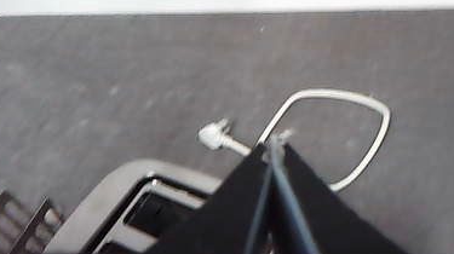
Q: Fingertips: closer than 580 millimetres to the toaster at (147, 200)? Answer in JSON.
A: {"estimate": true}
